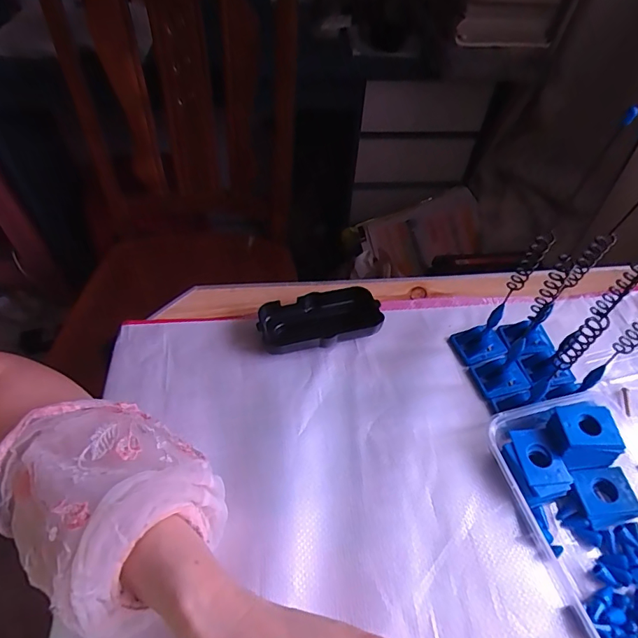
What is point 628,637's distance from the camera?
0.273m

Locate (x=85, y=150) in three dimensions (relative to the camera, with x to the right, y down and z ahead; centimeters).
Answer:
(-55.0, -39.6, 104.8)

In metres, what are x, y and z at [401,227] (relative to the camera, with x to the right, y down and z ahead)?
(0.225, -0.250, 1.206)

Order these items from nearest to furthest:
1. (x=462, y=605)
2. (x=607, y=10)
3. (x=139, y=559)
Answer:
(x=139, y=559) → (x=462, y=605) → (x=607, y=10)

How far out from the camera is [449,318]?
1.433ft

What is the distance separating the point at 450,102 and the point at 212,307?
87.2cm

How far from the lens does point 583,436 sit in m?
0.327

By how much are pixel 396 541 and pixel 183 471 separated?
0.502ft

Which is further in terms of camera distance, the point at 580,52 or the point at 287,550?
the point at 580,52

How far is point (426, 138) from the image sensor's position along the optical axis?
1099 mm

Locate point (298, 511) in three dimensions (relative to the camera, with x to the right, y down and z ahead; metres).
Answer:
(-0.015, 0.137, 0.317)

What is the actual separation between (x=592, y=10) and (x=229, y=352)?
1069mm

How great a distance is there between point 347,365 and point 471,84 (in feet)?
2.914

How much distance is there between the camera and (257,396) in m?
0.368

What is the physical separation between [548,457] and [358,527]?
0.149 m

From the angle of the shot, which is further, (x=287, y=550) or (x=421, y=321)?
(x=421, y=321)

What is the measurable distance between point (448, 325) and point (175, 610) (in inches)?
12.60

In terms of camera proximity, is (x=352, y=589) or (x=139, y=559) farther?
(x=352, y=589)

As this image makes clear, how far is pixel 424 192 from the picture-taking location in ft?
4.027

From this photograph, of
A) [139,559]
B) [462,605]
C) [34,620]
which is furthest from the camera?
[34,620]

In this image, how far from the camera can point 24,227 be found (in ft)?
3.998

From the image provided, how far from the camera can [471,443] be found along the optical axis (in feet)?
1.173

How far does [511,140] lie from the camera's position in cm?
112.2
